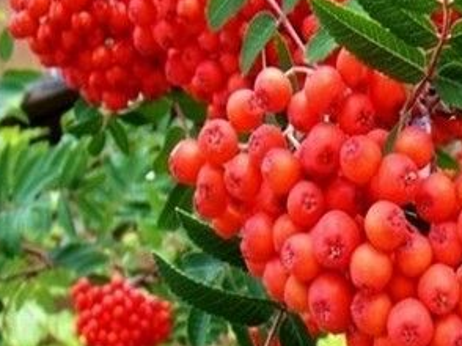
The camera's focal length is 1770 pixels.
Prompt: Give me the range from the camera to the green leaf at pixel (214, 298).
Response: About 15.3 in.

